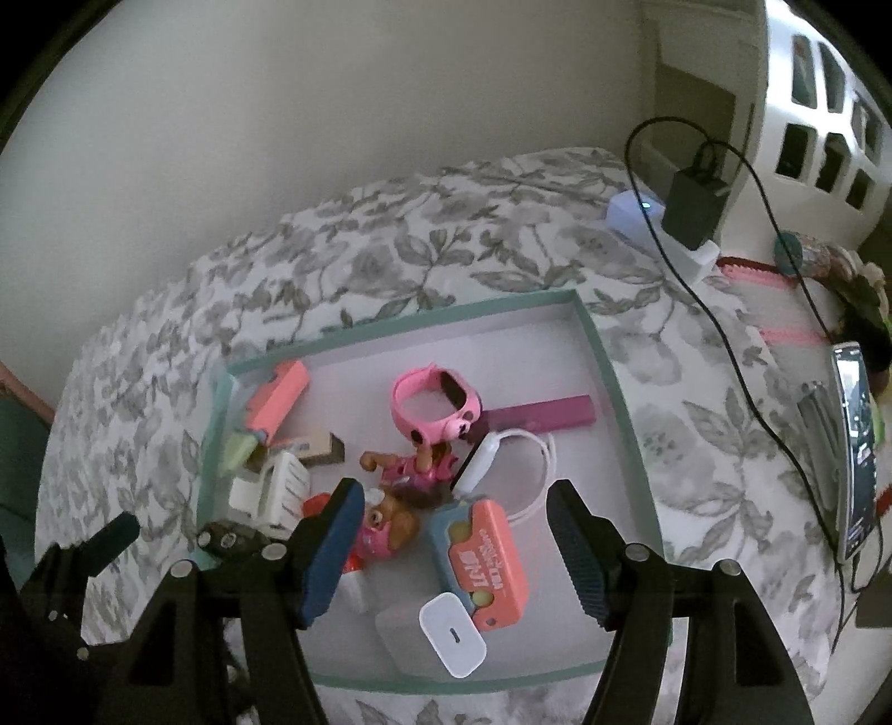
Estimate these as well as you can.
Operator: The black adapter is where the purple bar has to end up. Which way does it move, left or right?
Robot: right
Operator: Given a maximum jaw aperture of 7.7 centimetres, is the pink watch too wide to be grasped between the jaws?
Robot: no
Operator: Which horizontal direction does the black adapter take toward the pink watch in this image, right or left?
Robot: left
